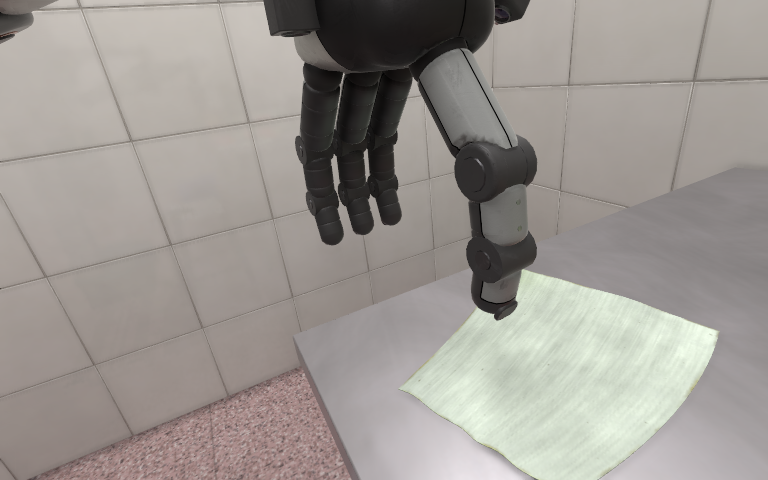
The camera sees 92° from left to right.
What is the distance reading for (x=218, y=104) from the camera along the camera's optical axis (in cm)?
105.0

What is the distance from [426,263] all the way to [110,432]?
1.236 m

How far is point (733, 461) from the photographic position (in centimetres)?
23.8

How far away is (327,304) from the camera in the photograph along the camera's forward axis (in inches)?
55.93

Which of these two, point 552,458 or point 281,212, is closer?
point 552,458

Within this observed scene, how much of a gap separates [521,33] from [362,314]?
108.1cm

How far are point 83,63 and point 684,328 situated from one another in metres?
1.245

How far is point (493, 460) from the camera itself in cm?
25.6

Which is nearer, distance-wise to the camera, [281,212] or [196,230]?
[196,230]

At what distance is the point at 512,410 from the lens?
0.948 feet

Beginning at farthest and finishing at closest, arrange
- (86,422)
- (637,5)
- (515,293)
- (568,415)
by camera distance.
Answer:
(86,422)
(637,5)
(568,415)
(515,293)

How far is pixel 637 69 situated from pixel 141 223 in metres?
1.332

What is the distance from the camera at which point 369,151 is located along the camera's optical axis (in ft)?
0.808

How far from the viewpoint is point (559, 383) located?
30.8cm

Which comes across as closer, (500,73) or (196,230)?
(196,230)

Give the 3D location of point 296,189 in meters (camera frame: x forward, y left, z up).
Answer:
(1.226, 0.286, 0.165)

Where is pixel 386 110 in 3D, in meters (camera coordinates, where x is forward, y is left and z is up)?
(0.219, -0.001, 0.076)

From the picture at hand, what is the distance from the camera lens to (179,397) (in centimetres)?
127.2

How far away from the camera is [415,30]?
0.127m

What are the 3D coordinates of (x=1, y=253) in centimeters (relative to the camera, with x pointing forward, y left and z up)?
(94.0, 95.9, -3.4)

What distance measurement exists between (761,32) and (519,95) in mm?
583

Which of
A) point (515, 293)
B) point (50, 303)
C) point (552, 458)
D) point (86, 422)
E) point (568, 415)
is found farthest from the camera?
point (86, 422)

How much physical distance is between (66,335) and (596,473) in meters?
1.328
